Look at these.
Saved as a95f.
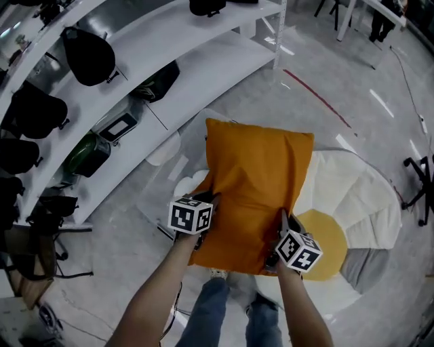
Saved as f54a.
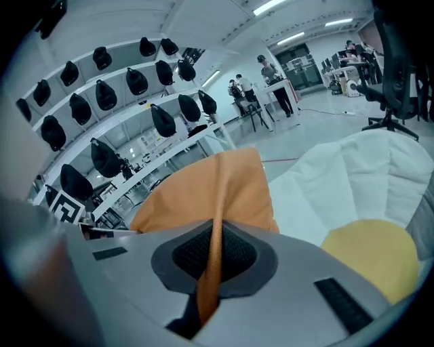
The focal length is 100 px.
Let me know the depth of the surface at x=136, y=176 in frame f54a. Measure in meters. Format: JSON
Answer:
{"value_m": 0.573}
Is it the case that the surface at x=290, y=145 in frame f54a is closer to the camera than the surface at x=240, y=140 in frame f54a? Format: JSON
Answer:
{"value": true}
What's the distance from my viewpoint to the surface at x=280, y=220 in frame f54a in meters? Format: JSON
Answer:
{"value_m": 0.302}
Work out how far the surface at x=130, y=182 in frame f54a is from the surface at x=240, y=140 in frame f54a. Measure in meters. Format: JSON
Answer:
{"value_m": 2.180}
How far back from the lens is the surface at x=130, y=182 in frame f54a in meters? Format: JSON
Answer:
{"value_m": 0.545}
